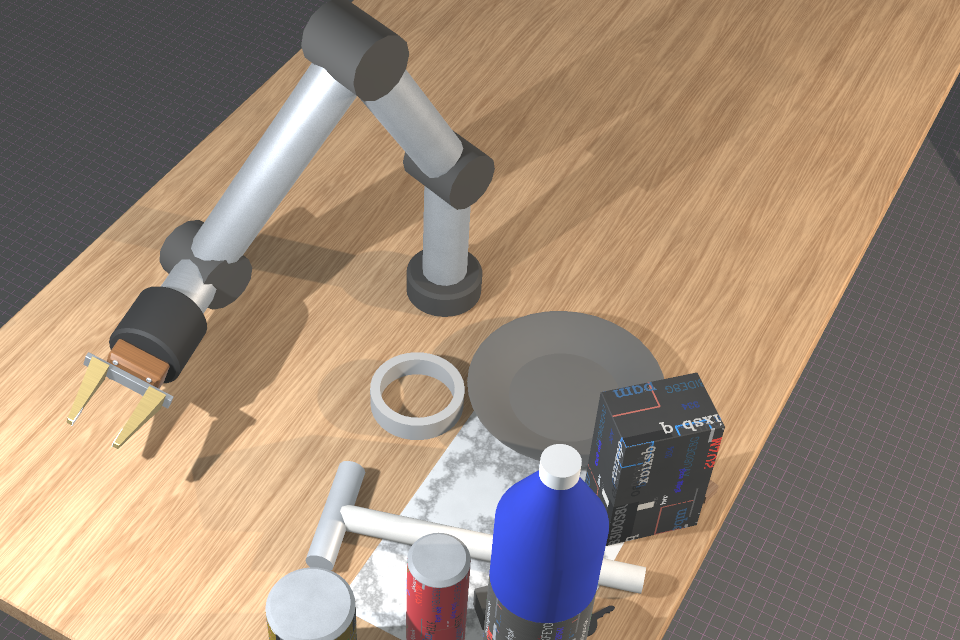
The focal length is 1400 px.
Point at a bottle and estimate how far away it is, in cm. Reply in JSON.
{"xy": [546, 553], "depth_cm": 104.2}
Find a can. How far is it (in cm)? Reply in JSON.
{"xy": [437, 588], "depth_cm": 115.1}
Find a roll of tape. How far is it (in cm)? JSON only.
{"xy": [419, 367], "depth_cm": 146.0}
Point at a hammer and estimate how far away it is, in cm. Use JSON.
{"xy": [410, 529], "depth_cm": 131.1}
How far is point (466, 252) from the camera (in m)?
1.49
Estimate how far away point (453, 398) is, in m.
1.42
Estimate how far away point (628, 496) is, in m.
1.28
